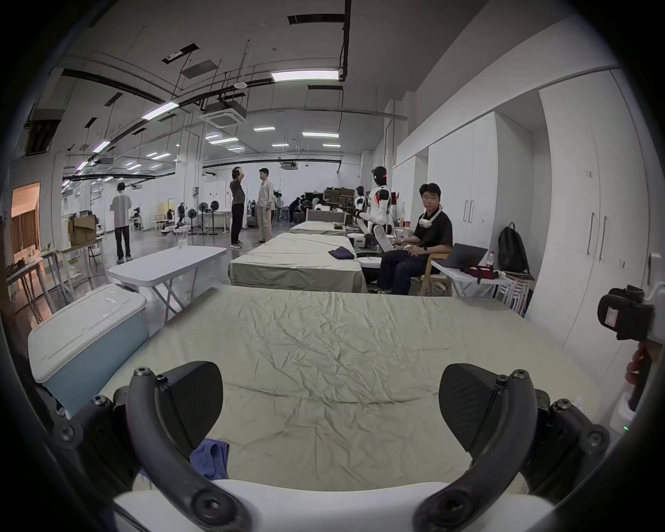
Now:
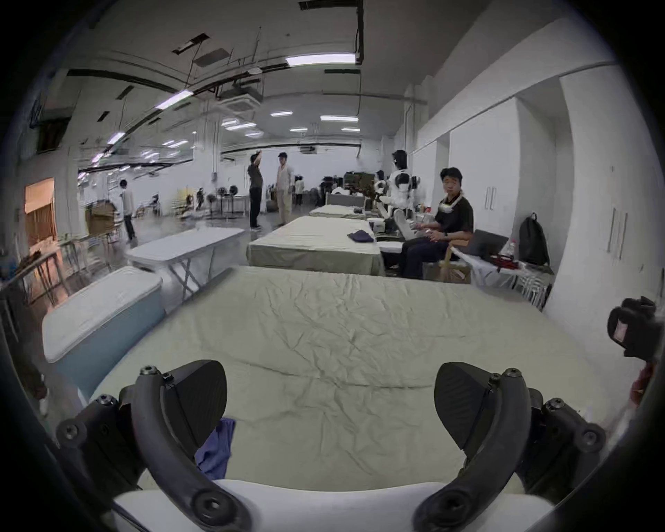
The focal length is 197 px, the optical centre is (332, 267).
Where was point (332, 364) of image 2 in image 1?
[320, 383]
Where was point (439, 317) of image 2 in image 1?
[422, 331]
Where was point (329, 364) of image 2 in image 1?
[317, 383]
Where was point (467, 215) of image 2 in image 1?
[446, 229]
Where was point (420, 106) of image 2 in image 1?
[400, 122]
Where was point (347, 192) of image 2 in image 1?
[327, 208]
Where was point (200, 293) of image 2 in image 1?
[183, 313]
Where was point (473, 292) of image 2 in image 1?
[454, 304]
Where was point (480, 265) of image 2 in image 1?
[460, 277]
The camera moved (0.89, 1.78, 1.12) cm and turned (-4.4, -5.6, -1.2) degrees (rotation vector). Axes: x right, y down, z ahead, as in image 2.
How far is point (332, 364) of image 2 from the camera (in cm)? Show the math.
Same point in image 1: (320, 383)
Lens distortion: too large to triangulate
Depth ≈ 53.0 cm
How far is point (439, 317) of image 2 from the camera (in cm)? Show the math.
Same point in image 1: (422, 331)
Lens distortion: too large to triangulate
Depth ≈ 76.1 cm
